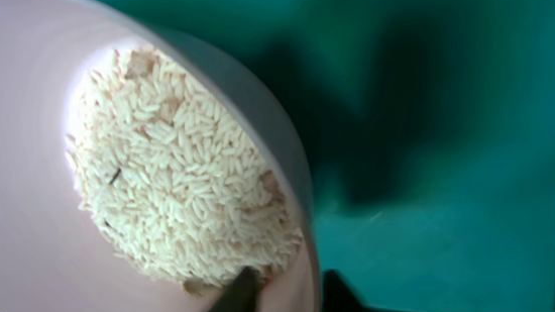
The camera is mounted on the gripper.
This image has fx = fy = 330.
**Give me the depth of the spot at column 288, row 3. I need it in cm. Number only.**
9.1

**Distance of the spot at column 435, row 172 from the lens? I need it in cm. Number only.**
9.5

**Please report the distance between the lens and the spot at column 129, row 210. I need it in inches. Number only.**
4.6

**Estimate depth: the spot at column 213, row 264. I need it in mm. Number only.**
113

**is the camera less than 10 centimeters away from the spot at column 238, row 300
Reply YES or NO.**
YES

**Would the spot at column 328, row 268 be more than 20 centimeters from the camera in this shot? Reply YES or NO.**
NO

